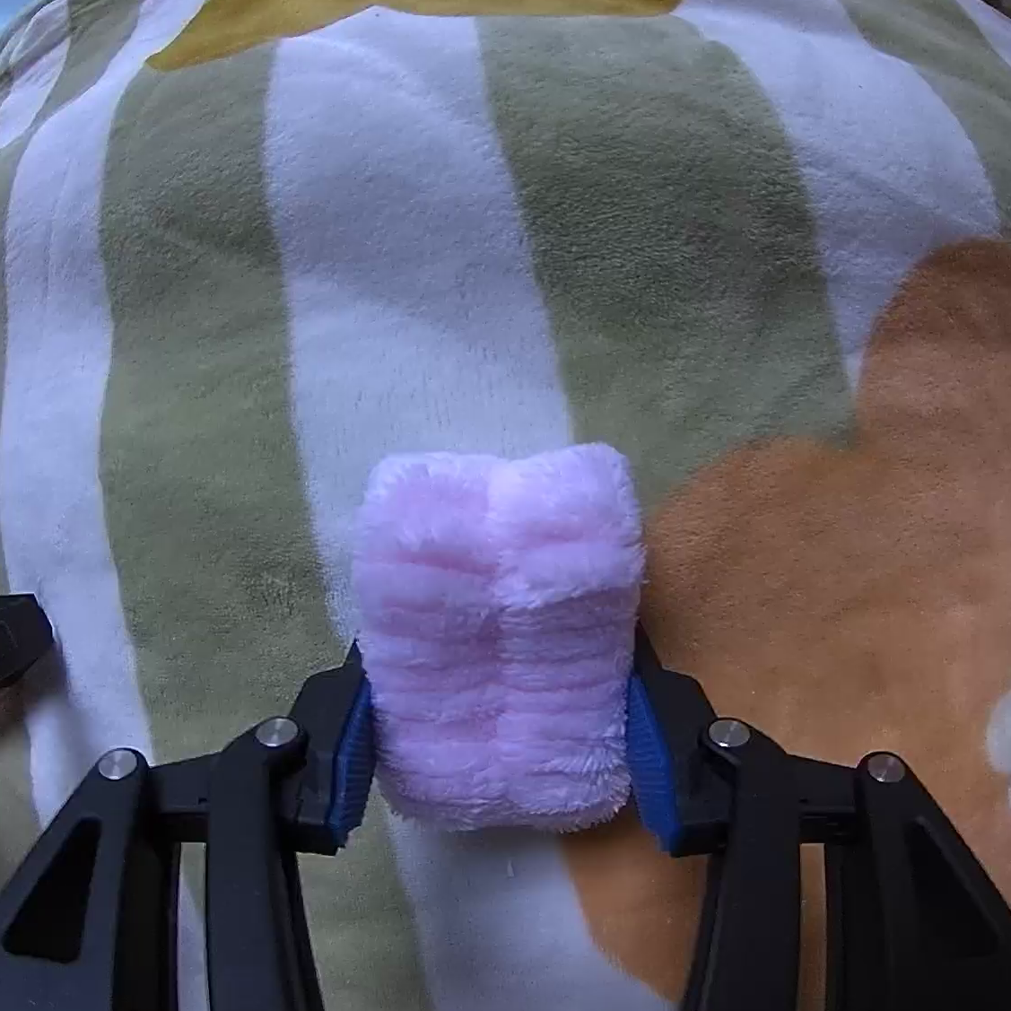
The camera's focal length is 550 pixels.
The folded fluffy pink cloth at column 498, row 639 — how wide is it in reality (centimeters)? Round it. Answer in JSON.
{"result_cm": 5}
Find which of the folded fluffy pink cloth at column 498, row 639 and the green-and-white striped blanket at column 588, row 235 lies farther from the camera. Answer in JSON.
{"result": "green-and-white striped blanket"}
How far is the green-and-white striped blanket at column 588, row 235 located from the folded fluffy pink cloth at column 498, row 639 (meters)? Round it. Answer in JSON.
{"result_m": 0.10}
